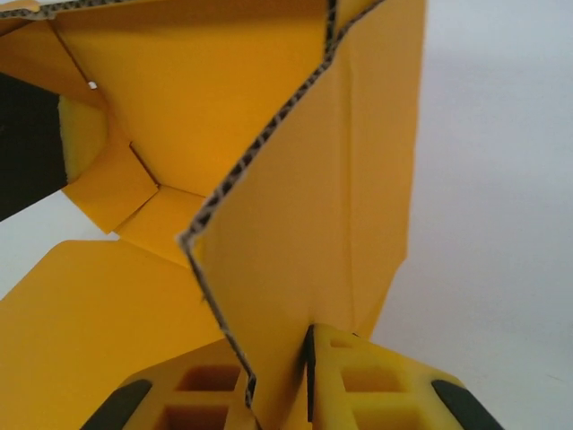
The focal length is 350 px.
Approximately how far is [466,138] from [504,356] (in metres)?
0.15

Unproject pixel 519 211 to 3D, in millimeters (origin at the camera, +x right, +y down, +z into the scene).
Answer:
(158, -2, 234)

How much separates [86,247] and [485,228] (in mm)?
293

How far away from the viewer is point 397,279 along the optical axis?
230 millimetres

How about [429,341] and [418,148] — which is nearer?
[429,341]

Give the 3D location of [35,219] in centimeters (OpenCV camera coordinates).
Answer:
(-20.8, 0.4, 28.9)

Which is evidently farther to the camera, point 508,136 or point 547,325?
point 508,136

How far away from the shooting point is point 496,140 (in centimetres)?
25.4

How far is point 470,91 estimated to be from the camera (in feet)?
0.89

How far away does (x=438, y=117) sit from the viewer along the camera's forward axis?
26.8cm

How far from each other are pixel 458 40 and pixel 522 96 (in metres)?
0.07

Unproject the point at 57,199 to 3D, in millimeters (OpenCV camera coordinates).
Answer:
(-192, -13, 292)

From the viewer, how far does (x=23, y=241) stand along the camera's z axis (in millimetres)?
283

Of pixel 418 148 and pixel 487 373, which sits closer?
pixel 487 373

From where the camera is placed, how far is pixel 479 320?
214mm

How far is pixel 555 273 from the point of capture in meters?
0.22

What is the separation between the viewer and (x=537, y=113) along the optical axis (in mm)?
257

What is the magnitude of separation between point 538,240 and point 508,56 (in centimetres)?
15.4

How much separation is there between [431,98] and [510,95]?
5.8 centimetres

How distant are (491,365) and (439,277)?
0.06 metres

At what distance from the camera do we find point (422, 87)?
280mm
